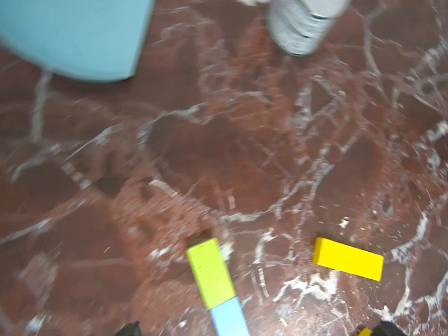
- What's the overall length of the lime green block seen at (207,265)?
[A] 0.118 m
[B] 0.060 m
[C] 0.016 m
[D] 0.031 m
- B
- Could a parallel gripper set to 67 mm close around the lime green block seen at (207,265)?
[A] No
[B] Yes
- B
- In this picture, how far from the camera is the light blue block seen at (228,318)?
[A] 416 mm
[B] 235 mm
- B
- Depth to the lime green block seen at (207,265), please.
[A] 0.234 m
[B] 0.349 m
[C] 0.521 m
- A
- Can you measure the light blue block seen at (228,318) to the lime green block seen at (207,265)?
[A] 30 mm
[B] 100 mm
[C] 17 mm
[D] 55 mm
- D
